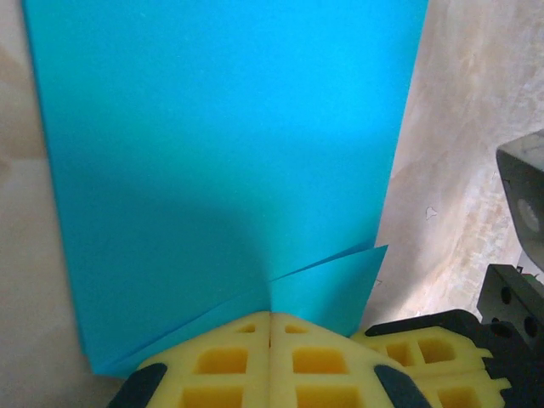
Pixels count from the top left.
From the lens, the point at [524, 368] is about 97 millimeters away.
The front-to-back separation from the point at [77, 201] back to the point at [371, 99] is 47 millimeters.
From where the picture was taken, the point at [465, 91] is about 154 millimeters away.
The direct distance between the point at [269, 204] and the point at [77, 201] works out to 43 millimeters.
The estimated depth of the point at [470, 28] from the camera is 139 millimeters.
